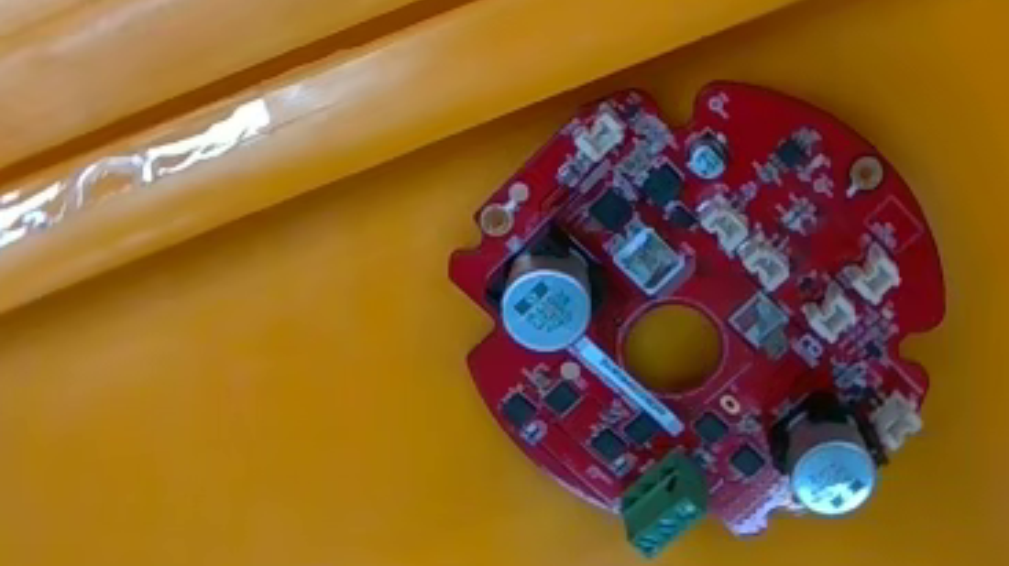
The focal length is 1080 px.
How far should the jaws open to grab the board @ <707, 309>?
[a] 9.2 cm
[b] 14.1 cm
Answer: [a] 9.2 cm
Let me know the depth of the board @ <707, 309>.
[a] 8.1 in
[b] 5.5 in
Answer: [a] 8.1 in
